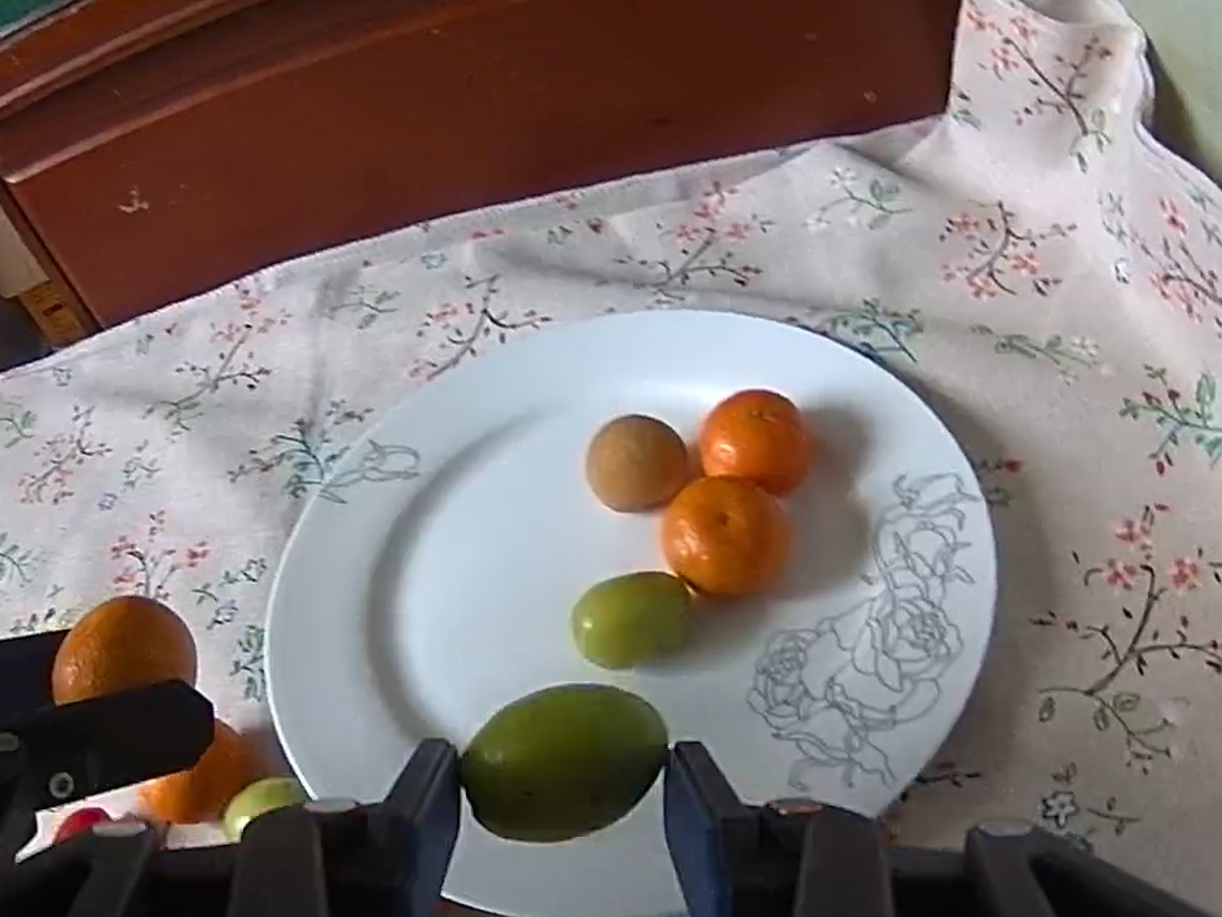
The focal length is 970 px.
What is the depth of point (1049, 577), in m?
0.239
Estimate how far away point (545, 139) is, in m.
0.369
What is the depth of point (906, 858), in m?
0.091
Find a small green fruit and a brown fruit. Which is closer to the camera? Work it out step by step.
Small green fruit: at (632, 619), depth ≈ 24.0 cm
Brown fruit: at (636, 464), depth ≈ 27.2 cm
Comparison: 24.0 < 27.2
Closer: small green fruit
